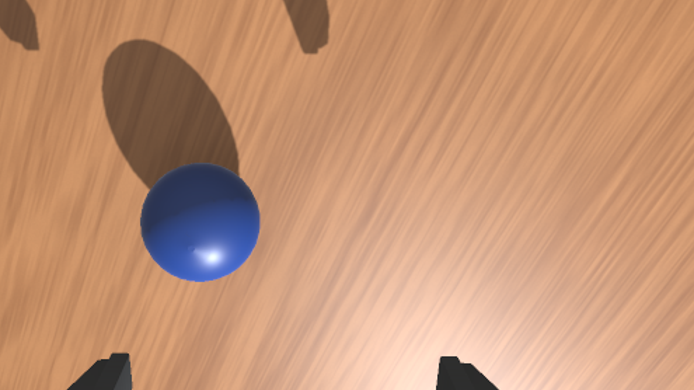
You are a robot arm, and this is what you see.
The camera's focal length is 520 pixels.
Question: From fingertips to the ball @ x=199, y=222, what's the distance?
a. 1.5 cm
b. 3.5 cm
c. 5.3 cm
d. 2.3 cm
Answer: c

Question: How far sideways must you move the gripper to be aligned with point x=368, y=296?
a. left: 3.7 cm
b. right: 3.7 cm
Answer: b

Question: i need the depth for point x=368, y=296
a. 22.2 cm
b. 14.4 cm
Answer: a

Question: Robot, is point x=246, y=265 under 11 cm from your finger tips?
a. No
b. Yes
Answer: b

